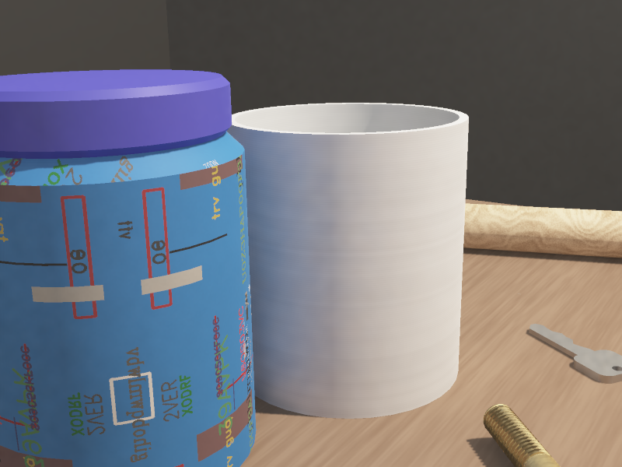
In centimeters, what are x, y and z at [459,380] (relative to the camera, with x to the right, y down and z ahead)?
(5.4, 5.3, 27.4)

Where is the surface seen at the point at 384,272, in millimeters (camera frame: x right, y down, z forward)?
(23, 12, 236)

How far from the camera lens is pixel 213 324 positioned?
0.193 meters

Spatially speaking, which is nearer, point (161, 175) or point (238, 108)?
point (161, 175)

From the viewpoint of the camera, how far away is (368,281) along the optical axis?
0.236 metres

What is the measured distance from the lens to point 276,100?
309.3 centimetres

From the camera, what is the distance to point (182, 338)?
18.6 centimetres

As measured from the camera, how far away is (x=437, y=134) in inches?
9.15

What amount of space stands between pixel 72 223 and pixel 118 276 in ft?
0.053

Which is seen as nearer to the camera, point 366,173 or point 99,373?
point 99,373

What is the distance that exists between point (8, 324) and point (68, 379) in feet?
0.063

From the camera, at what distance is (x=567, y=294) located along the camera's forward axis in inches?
13.98

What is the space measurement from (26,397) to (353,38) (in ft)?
9.403

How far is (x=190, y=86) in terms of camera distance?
180mm

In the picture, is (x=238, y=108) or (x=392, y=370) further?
(x=238, y=108)

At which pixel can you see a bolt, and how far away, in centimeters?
[515,438], 21.5 centimeters

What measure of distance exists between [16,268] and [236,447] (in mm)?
79

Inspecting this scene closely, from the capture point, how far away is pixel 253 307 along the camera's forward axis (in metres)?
0.255
